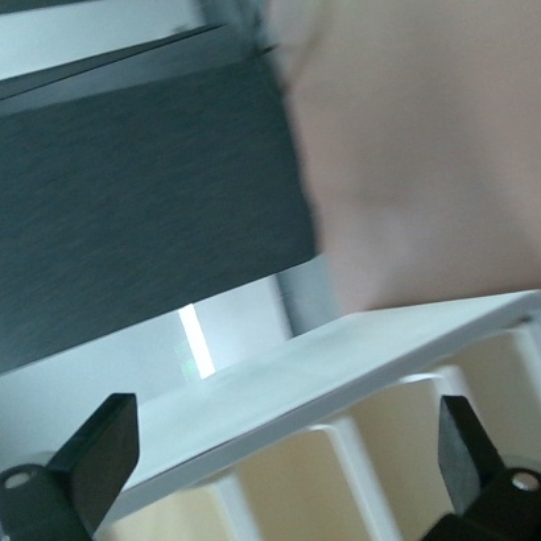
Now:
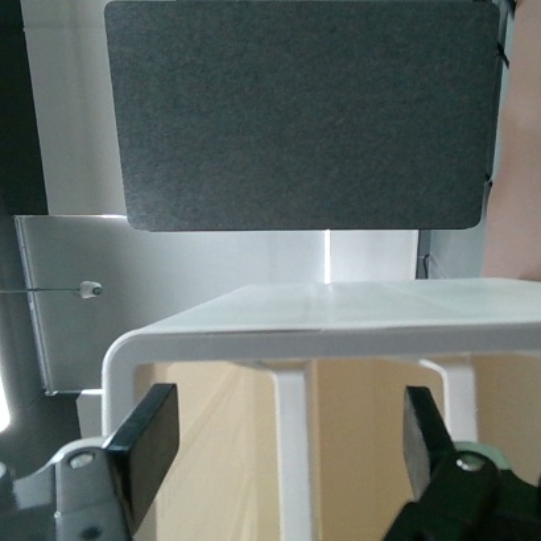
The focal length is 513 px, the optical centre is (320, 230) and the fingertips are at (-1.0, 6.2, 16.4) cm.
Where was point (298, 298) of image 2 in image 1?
[199, 407]
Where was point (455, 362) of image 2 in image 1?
[339, 416]
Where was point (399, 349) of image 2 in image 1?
[295, 425]
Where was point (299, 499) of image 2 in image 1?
out of view
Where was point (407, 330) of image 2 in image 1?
[295, 411]
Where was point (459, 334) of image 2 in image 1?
[334, 396]
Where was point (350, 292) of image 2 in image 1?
[237, 381]
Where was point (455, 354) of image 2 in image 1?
[336, 411]
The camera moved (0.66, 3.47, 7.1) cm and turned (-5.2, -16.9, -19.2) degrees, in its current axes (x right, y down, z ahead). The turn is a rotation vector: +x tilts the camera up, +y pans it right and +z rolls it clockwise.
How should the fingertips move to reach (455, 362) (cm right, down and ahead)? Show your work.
Match in image 1: (339, 416)
Lens distortion: small
Corrected for the turn = (339, 416) rotated by (5.2, 16.9, 19.2) degrees = (434, 393)
Shift in y = 393 - 362 = 31 px
Pixels from centre = 393 - 230 = 163 px
Depth = (focal length * move down - pixels from centre * move ahead) / shift = (513 * 3.47 - 163 * 7.1) / 31 = (1780.11 - 1157.3) / 31 = 622.81 / 31 = 20.1 cm
Right of the camera = (x - centre x) * depth / focal length = (455 - 320) * 20.1 / 513 = 5.3 cm
Down from the camera = (y - centre y) * depth / focal length = (362 - 230) * 20.1 / 513 = 5.2 cm
From the fingertips = (right, down, depth) - fingertips = (5.3, 5.2, 20.1) - (-1.0, 6.2, 16.4) = (6.3, -1.0, 3.7) cm
Between the fingers? no
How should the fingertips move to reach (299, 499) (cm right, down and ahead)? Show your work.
Match in image 1: out of view, so can't triangulate
Depth ~ 19.4 cm
Right of the camera = (x - centre x) * depth / focal length = (299 - 320) * 19.4 / 513 = -0.8 cm
Down from the camera = (y - centre y) * depth / focal length = (499 - 230) * 19.4 / 513 = 10.2 cm
From the fingertips = (right, down, depth) - fingertips = (-0.8, 10.2, 19.4) - (-1.0, 6.2, 16.4) = (0.2, 4.0, 3.0) cm
Between the fingers? no
